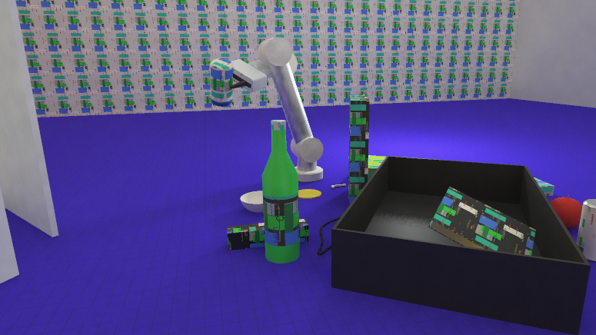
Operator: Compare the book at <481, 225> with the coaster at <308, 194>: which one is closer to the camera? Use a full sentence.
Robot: Looking at the book at <481, 225> and the coaster at <308, 194>, the camera sits closer to the book.
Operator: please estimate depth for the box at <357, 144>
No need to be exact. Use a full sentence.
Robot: The range from the camera to the box at <357, 144> is 1058 mm.
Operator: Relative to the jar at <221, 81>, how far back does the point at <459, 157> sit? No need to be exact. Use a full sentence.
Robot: Subtracting the depth of the jar at <221, 81> from that of the point at <459, 157> gives 496 mm.
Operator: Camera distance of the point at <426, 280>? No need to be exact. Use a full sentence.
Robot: Looking through the camera, the point at <426, 280> is about 659 mm away.
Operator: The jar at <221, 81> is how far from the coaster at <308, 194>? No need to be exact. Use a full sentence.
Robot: Taking depth into account, the coaster at <308, 194> and the jar at <221, 81> are 448 mm apart.
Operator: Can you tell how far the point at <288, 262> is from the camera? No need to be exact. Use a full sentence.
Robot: The distance from the camera to the point at <288, 262> is 830 mm.
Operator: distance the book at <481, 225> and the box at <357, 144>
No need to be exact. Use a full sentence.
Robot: Between the book at <481, 225> and the box at <357, 144>, the distance is 395 mm.
